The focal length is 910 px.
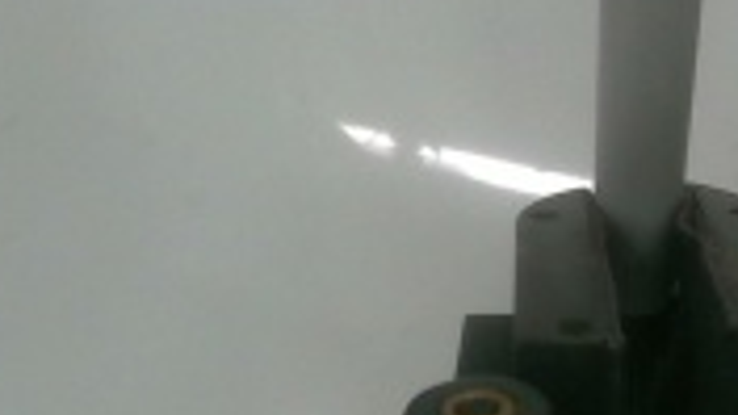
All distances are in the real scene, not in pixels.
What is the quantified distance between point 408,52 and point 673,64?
9.9 cm

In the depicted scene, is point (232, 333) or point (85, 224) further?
point (85, 224)

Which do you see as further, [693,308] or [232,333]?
[232,333]

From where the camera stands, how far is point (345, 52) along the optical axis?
18.9 centimetres

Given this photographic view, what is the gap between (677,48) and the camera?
0.282 ft

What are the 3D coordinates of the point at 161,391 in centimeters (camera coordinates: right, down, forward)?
(-4.1, 3.8, 19.7)

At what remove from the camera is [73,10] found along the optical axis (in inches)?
8.82

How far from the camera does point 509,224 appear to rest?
0.548 feet

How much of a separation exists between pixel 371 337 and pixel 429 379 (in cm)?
1.4

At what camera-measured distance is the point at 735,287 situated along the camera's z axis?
7.9 cm

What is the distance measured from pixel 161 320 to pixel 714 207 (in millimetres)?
131

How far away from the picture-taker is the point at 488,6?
17.6cm

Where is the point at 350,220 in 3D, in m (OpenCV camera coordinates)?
(-0.003, 0.003, 0.183)

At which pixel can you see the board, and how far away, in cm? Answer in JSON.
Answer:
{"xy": [94, 27], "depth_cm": 22.0}

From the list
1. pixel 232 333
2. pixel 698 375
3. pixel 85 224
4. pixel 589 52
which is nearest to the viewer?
pixel 698 375

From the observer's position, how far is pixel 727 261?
0.274 feet

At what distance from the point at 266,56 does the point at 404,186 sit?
0.142 ft

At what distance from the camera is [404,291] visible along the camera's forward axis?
17.5 centimetres
